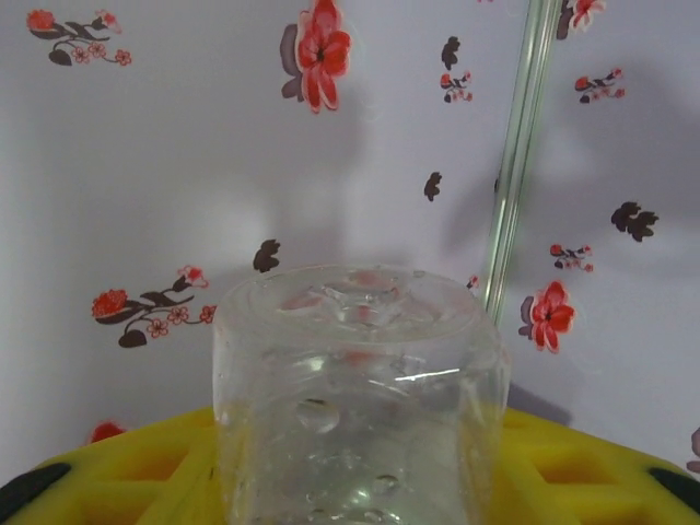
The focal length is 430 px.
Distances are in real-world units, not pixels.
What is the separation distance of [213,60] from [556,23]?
520mm

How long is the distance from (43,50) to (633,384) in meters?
0.769

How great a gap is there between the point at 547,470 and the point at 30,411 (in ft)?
1.503

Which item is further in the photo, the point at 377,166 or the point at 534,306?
the point at 534,306

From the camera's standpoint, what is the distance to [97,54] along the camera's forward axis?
0.347 metres

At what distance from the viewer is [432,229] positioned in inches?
25.24

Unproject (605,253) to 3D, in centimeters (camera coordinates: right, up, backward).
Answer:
(36.8, 1.3, -61.5)

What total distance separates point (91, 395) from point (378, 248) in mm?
369

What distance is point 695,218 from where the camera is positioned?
1.738 ft

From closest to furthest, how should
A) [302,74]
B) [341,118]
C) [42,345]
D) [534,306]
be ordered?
[42,345], [302,74], [341,118], [534,306]

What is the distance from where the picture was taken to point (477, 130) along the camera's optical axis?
0.642m

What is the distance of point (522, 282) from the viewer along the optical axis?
72.1 centimetres

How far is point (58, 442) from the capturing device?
1.323ft

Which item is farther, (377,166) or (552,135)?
(552,135)

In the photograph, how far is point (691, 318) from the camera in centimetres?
54.2

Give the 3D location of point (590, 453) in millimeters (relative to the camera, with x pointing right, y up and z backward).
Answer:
(39, -31, -69)

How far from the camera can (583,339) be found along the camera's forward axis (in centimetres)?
65.0
